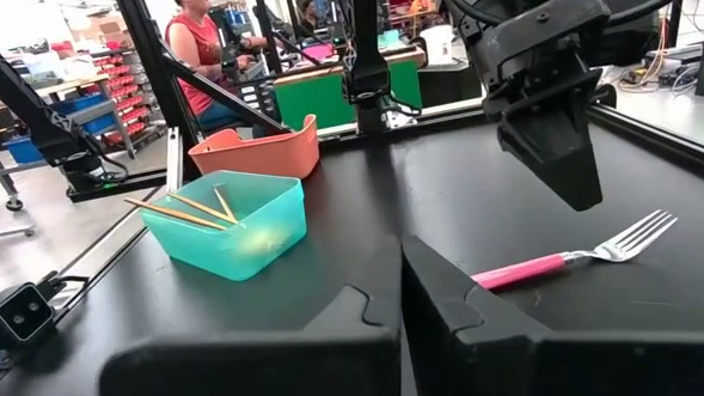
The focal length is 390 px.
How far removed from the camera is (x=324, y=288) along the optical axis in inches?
14.76

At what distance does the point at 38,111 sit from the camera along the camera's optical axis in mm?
705

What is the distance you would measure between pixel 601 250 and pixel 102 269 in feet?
1.89

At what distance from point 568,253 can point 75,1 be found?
204.26 inches

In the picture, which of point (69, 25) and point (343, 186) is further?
point (69, 25)

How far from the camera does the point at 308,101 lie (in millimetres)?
1966

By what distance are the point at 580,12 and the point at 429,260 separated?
0.17 meters

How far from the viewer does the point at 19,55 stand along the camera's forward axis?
346.0cm

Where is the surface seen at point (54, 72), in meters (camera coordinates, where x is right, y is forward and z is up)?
(-2.642, 3.466, 1.115)

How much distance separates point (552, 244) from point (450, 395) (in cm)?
34.1

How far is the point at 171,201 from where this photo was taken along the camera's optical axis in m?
0.50

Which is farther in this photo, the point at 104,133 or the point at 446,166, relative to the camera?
the point at 104,133

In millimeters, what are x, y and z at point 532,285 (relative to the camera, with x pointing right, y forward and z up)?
(150, 319, -72)

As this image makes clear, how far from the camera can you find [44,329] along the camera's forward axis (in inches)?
15.87

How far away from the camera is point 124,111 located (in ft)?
13.34

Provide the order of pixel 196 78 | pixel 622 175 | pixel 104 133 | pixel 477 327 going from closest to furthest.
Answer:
pixel 477 327, pixel 622 175, pixel 196 78, pixel 104 133

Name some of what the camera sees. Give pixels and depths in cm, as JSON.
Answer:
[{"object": "seated person", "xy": [201, 41], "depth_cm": 219.0}]

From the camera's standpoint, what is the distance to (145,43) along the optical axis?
67.6 centimetres
